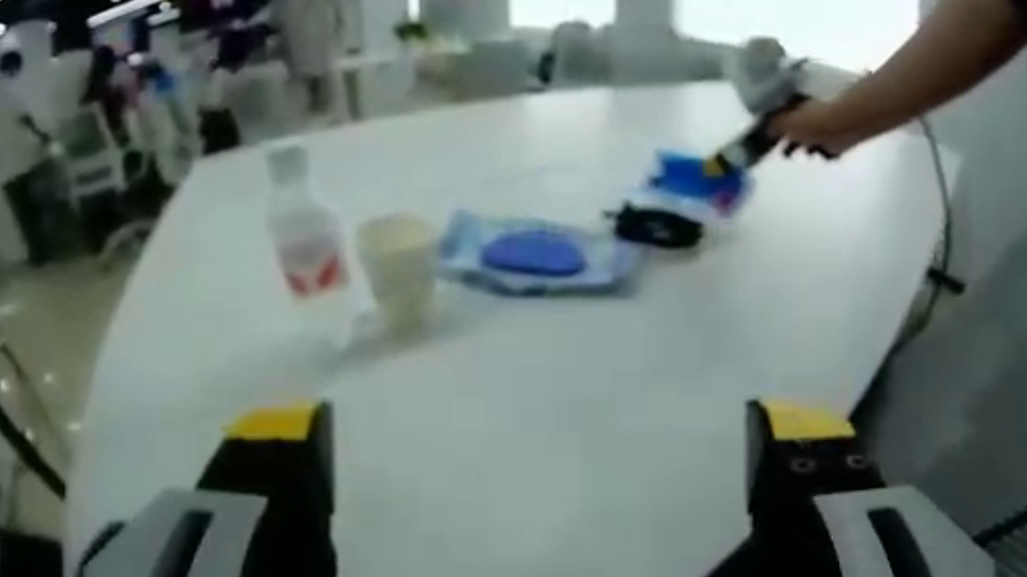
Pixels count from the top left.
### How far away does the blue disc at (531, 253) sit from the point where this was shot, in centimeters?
about 44.3 cm

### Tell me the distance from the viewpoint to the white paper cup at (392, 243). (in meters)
about 0.328 m

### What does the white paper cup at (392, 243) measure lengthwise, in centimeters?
about 10.0 cm

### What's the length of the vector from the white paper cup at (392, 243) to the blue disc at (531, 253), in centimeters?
about 16.0 cm

